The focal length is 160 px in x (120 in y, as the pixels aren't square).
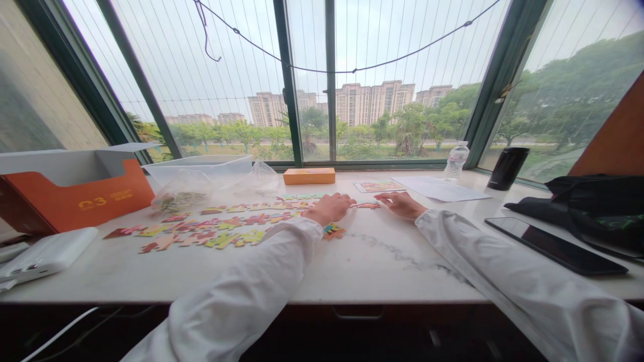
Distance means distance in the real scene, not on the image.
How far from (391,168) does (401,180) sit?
213 mm

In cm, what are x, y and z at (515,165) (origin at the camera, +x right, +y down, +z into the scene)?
(66.9, -6.0, 57.3)

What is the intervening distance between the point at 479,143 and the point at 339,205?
0.998 metres

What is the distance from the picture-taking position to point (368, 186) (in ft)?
2.148

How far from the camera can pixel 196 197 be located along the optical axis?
1.749 feet

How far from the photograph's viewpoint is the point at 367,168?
0.920 m

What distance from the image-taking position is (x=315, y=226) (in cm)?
29.1

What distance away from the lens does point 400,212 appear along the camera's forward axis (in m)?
0.396

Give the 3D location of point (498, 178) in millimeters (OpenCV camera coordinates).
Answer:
(647, -1, 610)

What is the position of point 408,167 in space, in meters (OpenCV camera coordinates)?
(0.455, -0.083, 0.924)

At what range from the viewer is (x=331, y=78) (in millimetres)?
736

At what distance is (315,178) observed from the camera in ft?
2.272

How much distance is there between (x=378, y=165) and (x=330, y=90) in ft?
1.832

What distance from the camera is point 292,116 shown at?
0.755 m

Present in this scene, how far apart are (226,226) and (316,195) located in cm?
28.5

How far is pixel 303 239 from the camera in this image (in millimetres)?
268
